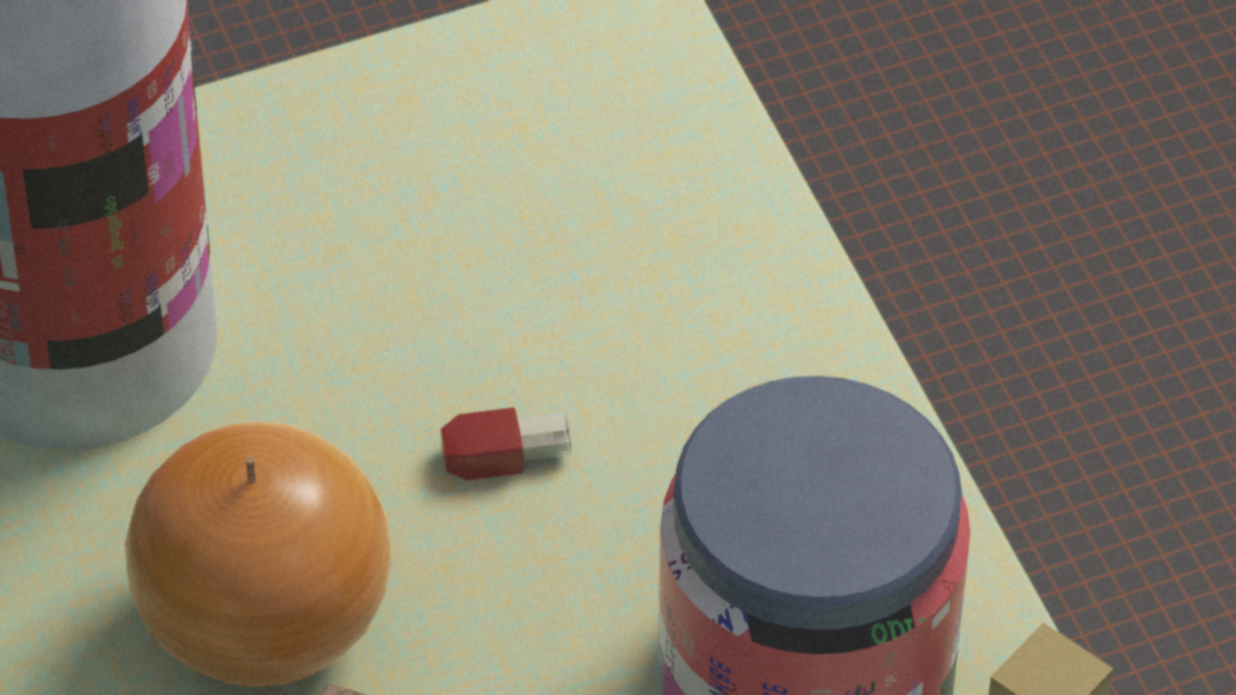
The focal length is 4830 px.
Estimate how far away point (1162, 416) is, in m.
2.641
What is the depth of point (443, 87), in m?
1.575
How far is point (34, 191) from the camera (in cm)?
138.6
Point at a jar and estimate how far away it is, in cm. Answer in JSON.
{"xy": [812, 547], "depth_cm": 134.2}
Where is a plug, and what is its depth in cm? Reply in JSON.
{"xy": [501, 442], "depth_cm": 146.8}
